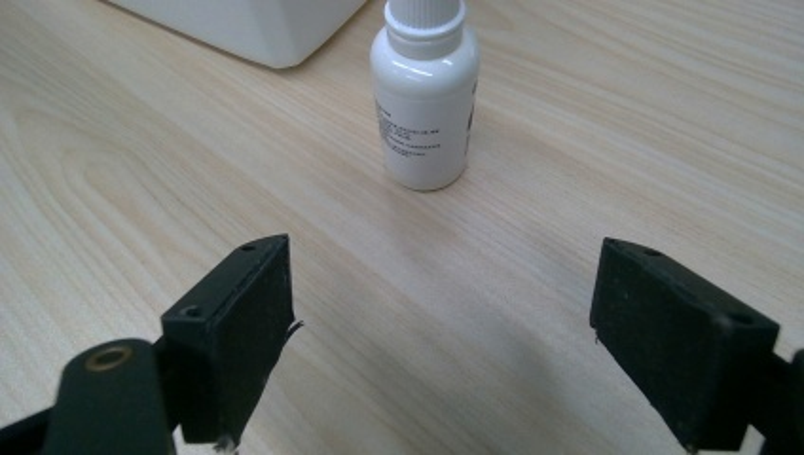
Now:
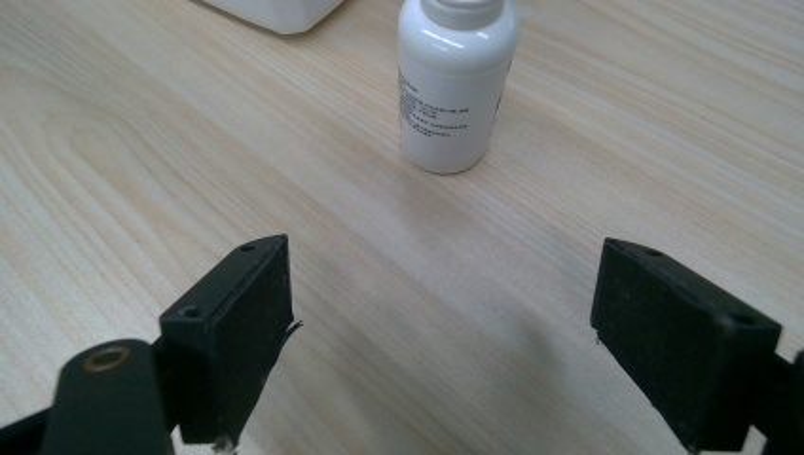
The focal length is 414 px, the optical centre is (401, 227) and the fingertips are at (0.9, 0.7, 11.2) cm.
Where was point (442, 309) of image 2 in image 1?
[424, 318]
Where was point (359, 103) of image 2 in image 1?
[347, 128]
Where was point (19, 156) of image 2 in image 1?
[38, 188]
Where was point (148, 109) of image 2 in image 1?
[155, 142]
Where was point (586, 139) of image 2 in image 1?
[561, 152]
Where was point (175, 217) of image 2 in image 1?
[177, 239]
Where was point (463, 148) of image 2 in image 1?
[439, 166]
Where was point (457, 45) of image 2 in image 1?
[424, 73]
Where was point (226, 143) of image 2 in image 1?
[225, 170]
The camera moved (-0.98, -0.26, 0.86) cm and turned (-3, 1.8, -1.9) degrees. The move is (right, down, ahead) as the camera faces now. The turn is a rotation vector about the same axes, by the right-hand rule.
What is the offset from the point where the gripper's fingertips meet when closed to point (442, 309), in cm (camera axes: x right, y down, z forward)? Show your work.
In image 1: (424, 318)
Lens distortion: small
Corrected for the turn = (424, 318) rotated by (3, -1.8, 1.9) degrees = (408, 296)
Parallax in x = 408 - 442 = -34 px
Pixels from centre = 408 - 401 = 7 px
Depth = (focal length * move right - pixels from centre * move ahead) / parallax = (414 * (-0.98) - 7 * 0.86) / (-34) = (-405.72 - 6.02) / (-34) = -411.74 / (-34) = 12.1 cm
Right of the camera = (x - centre x) * depth / focal length = (442 - 401) * 12.1 / 414 = 1.2 cm
Down from the camera = (y - centre y) * depth / focal length = (309 - 227) * 12.1 / 414 = 2.4 cm
Offset = (right, down, depth) - fingertips = (1.2, 2.4, 12.1) - (0.9, 0.7, 11.2) = (0.3, 1.7, 0.9) cm
Between the fingers? no
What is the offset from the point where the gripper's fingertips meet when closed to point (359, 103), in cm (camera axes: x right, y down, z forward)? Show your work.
In image 1: (347, 128)
Lens distortion: small
Corrected for the turn = (347, 128) rotated by (3, -1.8, 1.9) degrees = (337, 102)
Parallax in x = 337 - 359 = -22 px
Pixels from centre = 337 - 401 = -64 px
Depth = (focal length * move right - pixels from centre * move ahead) / parallax = (414 * (-0.98) - (-64) * 0.86) / (-22) = (-405.72 - (-55.04)) / (-22) = -350.68 / (-22) = 15.9 cm
Right of the camera = (x - centre x) * depth / focal length = (359 - 401) * 15.9 / 414 = -1.6 cm
Down from the camera = (y - centre y) * depth / focal length = (103 - 227) * 15.9 / 414 = -4.8 cm
Offset = (right, down, depth) - fingertips = (-1.6, -4.8, 15.9) - (0.9, 0.7, 11.2) = (-2.5, -5.5, 4.7) cm
Between the fingers? no
